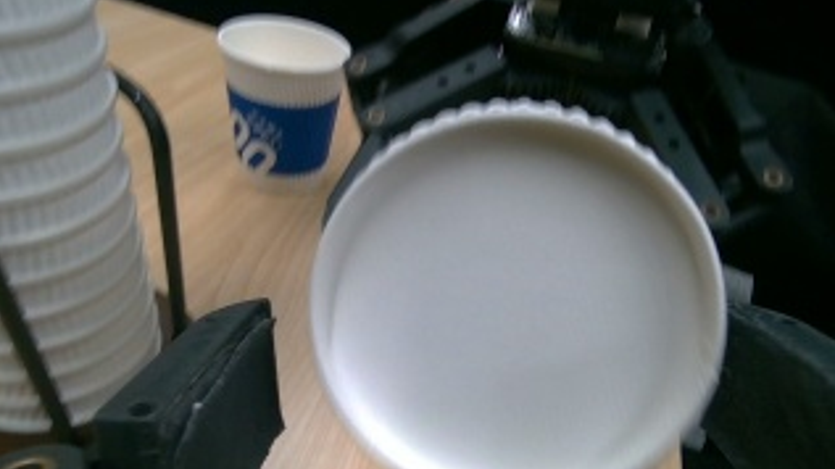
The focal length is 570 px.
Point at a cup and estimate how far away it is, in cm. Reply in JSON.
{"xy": [259, 35], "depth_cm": 37.3}
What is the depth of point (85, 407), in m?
0.220
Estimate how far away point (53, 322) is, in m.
0.190
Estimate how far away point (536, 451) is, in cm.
9.2
